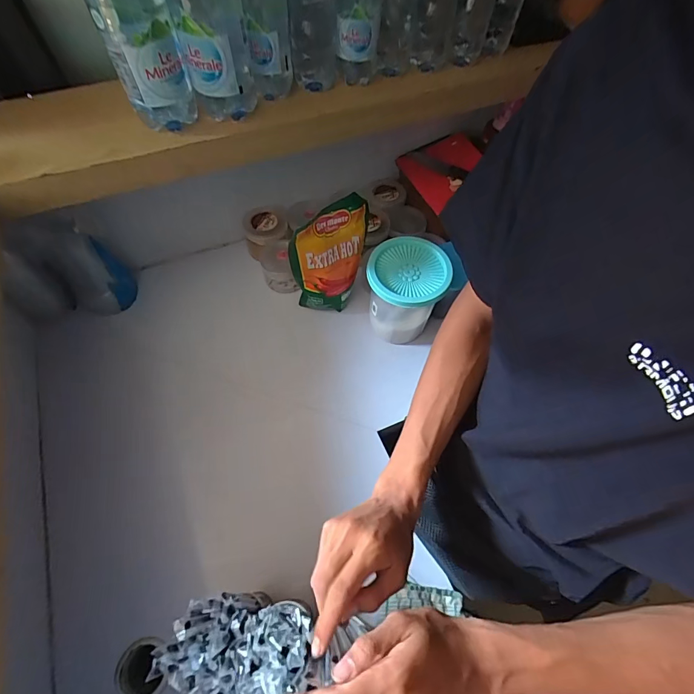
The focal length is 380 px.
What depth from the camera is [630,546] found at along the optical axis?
12.09 inches

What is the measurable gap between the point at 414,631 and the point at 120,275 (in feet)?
2.339

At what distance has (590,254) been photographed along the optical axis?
0.258 meters

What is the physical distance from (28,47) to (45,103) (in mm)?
67

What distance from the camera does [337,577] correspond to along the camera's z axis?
310mm

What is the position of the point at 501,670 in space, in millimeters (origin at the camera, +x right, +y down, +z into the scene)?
(117, 246, 293)

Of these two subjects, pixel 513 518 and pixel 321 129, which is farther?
pixel 321 129

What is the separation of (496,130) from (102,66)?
728 mm

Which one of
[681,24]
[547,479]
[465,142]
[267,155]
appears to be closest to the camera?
[681,24]

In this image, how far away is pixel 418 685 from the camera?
0.265 m

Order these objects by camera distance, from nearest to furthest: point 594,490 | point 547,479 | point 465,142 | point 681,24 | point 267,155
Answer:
1. point 681,24
2. point 594,490
3. point 547,479
4. point 267,155
5. point 465,142

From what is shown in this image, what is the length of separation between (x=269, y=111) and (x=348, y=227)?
0.636 feet

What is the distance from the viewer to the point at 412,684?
264 millimetres

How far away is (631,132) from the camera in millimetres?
221

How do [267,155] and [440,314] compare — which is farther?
[440,314]

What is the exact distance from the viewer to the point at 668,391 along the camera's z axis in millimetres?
228

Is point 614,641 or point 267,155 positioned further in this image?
point 267,155

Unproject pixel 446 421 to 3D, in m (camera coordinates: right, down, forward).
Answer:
(0.111, 0.083, 0.426)

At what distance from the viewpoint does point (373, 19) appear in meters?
0.533

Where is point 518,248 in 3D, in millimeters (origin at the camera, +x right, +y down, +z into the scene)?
(140, -81, 314)

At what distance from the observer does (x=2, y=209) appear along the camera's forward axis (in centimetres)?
49.3

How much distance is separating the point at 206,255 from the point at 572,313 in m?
0.723

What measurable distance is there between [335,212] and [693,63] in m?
0.425
